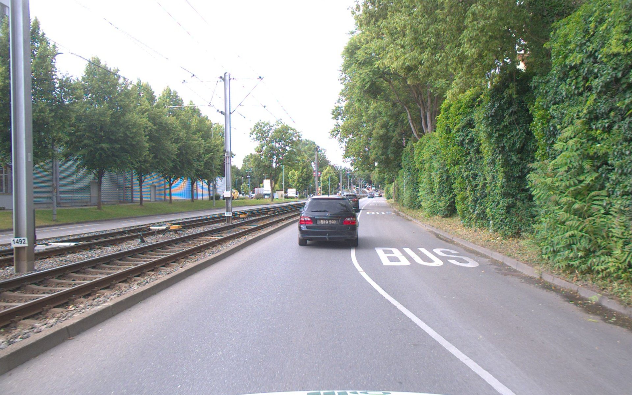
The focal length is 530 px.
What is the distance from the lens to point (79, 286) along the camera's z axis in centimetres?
914

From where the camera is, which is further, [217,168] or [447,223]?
[217,168]

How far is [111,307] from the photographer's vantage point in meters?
6.50

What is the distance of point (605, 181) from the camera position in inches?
337

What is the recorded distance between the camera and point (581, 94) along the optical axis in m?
9.42

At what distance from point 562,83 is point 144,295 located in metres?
7.96

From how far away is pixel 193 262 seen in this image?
11008 millimetres

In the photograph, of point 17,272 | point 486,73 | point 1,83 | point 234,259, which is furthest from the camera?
point 1,83

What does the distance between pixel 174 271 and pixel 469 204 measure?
12649mm

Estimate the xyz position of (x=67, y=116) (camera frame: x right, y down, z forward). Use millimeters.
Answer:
(-17053, -5015, 35746)

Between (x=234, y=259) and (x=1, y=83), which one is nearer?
(x=234, y=259)

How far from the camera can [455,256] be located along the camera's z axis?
13.4 metres

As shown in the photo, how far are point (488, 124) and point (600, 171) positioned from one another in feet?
22.6

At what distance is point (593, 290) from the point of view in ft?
26.2

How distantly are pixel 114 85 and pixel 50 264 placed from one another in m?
36.7

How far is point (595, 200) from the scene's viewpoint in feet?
28.4

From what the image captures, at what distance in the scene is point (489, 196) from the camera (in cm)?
1649

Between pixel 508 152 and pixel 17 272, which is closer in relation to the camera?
pixel 17 272

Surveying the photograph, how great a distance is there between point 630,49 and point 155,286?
293 inches

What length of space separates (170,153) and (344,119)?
912 inches

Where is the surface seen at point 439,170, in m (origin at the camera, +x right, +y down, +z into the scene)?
(6.13, -1.20, 27.49)

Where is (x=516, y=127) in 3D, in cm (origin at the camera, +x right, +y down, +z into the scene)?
(553, -180, 1506)

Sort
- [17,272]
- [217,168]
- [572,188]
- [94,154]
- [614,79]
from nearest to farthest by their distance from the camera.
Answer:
[614,79]
[572,188]
[17,272]
[94,154]
[217,168]
